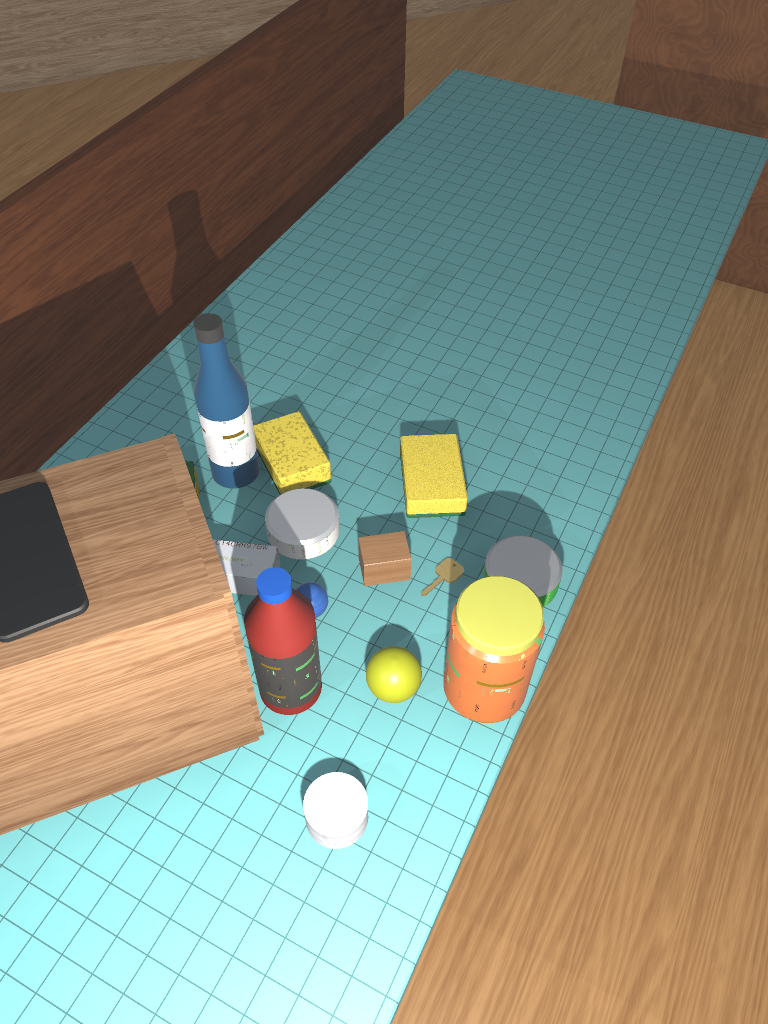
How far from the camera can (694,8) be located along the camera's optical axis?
208.1cm

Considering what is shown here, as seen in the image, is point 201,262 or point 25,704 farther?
point 201,262

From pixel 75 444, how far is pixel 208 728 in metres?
0.48

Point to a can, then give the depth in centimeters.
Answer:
(302, 523), 96.7 centimeters

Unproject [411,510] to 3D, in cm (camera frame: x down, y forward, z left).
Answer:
(-0.2, 100.6, -3.3)

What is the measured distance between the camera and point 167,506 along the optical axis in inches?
27.54

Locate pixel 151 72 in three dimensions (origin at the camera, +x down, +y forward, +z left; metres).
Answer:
(-1.768, 3.406, 0.935)

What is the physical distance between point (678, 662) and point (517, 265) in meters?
0.88

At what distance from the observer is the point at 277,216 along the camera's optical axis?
160.5 cm

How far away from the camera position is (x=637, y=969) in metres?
1.36

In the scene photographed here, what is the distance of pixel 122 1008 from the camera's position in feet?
2.26

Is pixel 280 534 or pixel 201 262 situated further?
pixel 201 262

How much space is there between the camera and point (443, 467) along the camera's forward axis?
102.9 cm

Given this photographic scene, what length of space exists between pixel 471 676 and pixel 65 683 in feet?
1.16

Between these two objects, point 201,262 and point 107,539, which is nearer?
point 107,539

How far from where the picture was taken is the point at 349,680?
2.887 feet

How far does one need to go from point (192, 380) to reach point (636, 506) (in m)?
1.19

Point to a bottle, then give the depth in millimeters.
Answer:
[223,408], 943 millimeters

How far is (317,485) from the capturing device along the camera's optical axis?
1044mm
